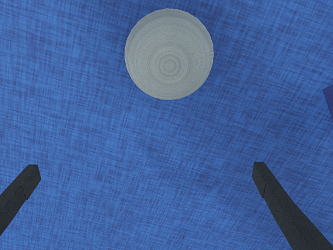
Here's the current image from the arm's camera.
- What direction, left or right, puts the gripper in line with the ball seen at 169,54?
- right
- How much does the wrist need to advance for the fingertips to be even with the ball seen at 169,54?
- 5.7 cm
